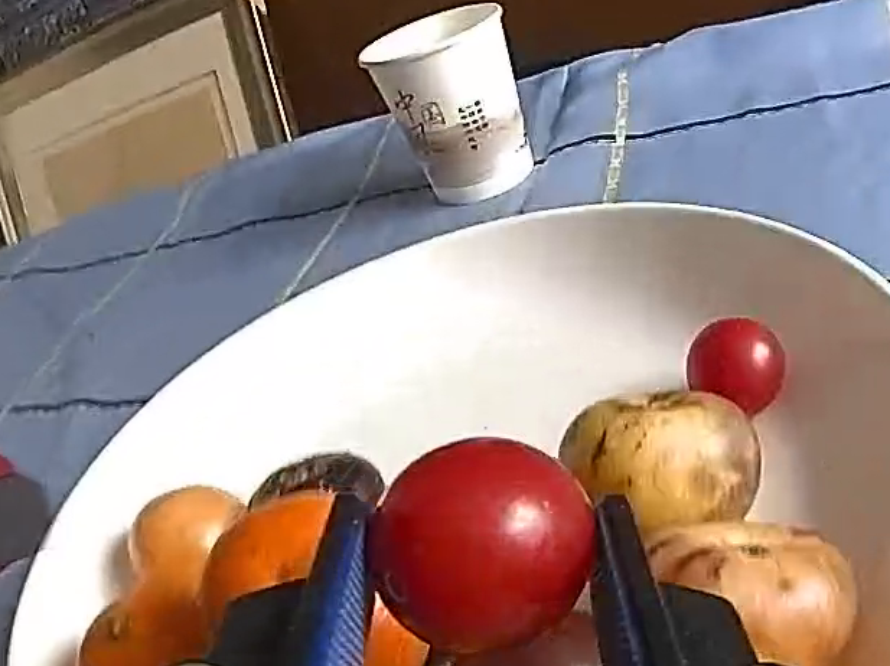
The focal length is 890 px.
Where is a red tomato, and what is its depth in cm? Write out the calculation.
Pixel: (482, 534)
Endpoints: (460, 442), (503, 647)
Apparent size = sqrt((503 - 460)**2 + (647 - 442)**2) = 209 px
Physical size ~ 2.7 cm
Distance from the camera = focal length * physical size / apparent size = 890 * 2.7 / 209 = 11.5 cm
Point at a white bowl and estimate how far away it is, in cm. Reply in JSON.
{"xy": [507, 325], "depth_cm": 30.7}
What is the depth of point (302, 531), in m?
0.160
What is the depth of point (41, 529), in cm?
17.6
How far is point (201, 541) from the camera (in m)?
0.230
